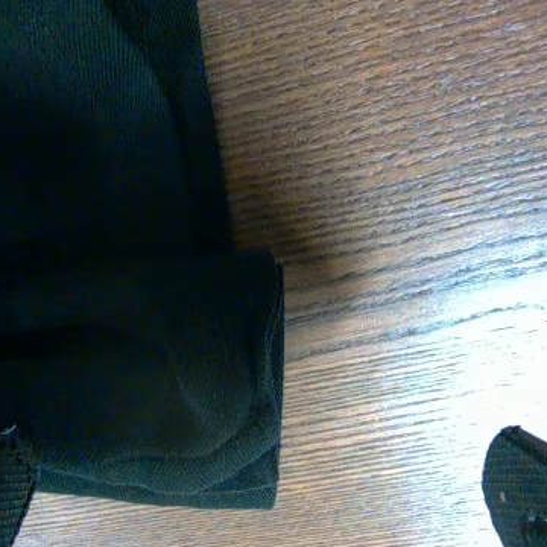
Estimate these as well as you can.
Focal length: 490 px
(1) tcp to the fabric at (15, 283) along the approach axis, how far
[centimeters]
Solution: 4.8 cm
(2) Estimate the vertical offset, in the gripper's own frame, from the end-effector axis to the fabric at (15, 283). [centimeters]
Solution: up: 1.3 cm
